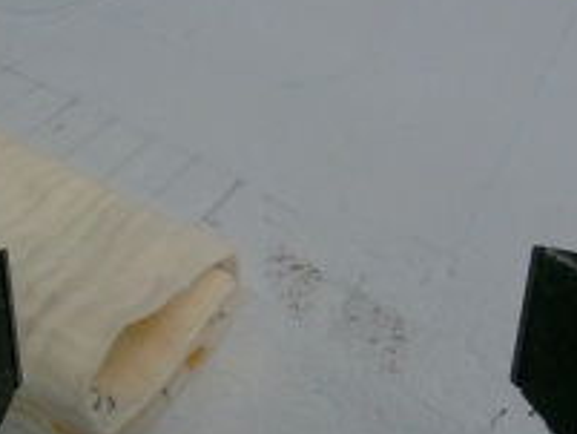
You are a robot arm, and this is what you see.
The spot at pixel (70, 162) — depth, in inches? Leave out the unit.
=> 8.6
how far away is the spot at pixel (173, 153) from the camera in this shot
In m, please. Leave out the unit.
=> 0.229
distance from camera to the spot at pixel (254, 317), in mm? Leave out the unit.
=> 182
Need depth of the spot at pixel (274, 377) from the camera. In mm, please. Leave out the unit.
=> 169
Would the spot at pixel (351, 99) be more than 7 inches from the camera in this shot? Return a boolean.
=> True
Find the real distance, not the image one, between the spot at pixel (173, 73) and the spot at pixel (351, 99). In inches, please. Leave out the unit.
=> 3.0
